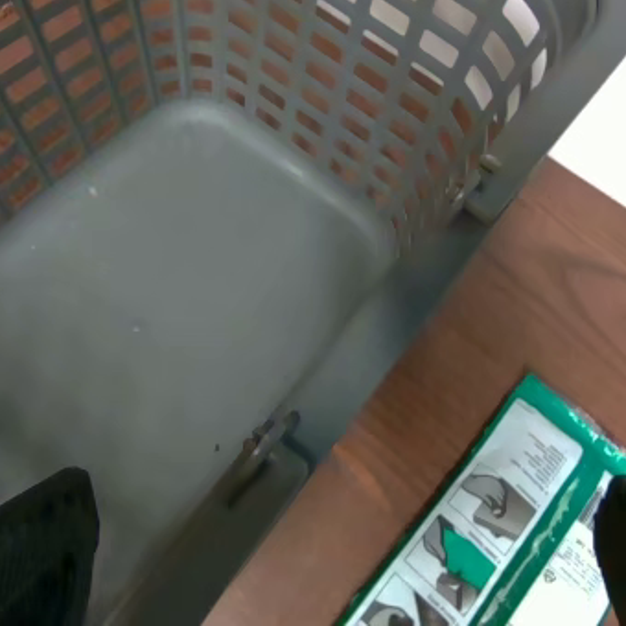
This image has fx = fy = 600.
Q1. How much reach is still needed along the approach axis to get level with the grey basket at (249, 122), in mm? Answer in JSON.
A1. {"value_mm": 437}

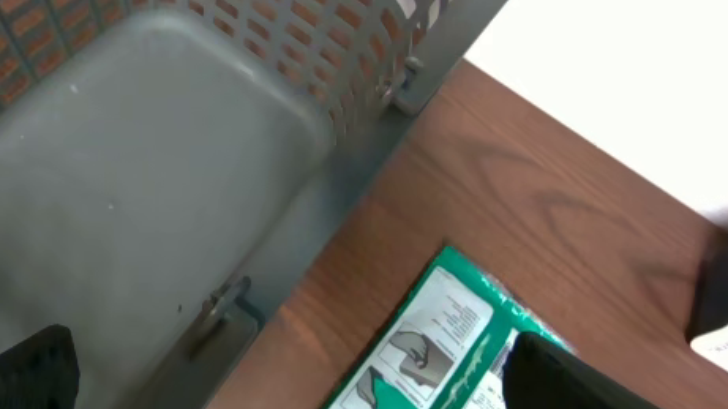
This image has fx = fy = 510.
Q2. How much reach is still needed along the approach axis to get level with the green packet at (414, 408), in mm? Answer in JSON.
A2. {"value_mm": 205}

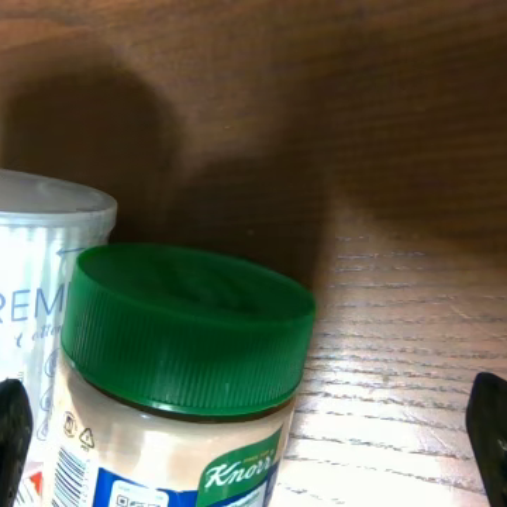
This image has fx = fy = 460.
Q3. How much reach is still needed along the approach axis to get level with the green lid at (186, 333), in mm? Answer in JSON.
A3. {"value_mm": 8}

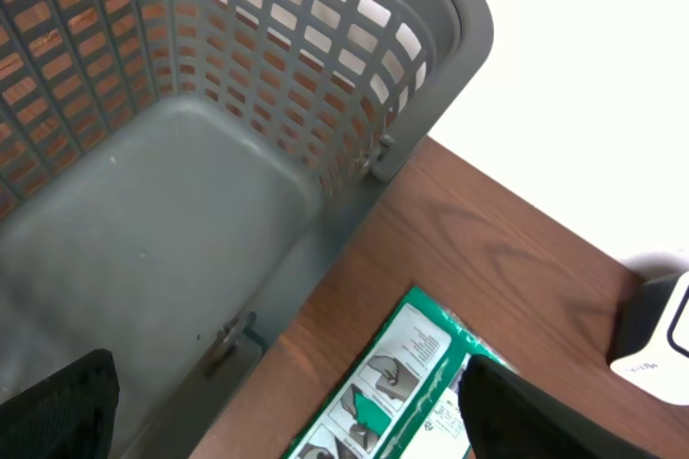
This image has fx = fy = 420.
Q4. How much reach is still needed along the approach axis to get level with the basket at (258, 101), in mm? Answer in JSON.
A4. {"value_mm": 354}

